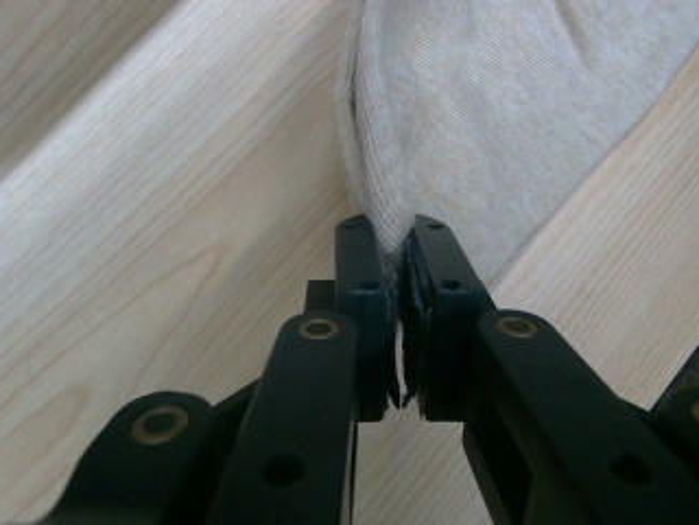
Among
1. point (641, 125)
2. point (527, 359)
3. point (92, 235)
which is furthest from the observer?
point (641, 125)

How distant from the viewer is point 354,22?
12.4cm

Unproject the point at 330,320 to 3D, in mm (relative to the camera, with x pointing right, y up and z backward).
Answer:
(-3, -9, -76)

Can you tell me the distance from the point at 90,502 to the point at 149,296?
0.077 meters

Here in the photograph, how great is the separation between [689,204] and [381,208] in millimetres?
108

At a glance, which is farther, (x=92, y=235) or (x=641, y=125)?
(x=641, y=125)

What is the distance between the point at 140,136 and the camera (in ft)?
0.395

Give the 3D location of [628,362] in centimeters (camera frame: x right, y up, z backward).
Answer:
(8.3, -3.0, -14.0)

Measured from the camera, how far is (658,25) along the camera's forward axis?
5.66 inches

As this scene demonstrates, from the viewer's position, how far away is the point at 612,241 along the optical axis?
14.0 centimetres

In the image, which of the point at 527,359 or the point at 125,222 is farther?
the point at 125,222

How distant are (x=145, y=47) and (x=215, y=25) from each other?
19mm

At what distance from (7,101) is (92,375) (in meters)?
0.070

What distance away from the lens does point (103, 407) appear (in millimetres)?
118

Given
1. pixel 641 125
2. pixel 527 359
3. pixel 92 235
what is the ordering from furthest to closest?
1. pixel 641 125
2. pixel 92 235
3. pixel 527 359

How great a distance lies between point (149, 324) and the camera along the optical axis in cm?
12.0

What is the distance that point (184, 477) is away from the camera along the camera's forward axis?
52mm

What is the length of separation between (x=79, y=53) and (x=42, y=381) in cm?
8.2

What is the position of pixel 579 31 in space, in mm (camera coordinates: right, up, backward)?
(69, 69, -139)

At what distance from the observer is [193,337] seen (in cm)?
12.2

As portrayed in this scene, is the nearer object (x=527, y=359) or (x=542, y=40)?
(x=527, y=359)

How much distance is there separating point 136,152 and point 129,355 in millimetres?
51

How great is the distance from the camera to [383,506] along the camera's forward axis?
12.9 cm
